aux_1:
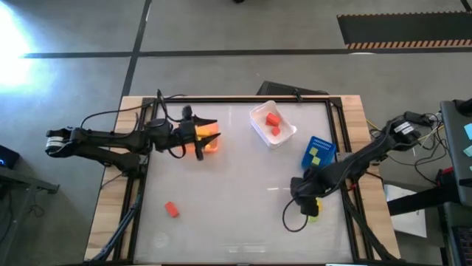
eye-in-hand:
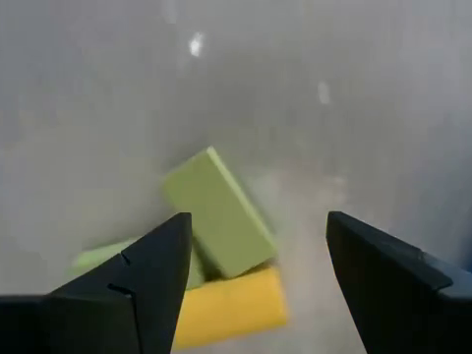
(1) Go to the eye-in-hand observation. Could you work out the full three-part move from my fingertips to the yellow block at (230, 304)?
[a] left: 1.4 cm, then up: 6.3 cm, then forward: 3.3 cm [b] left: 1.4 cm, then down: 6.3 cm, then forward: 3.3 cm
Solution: b
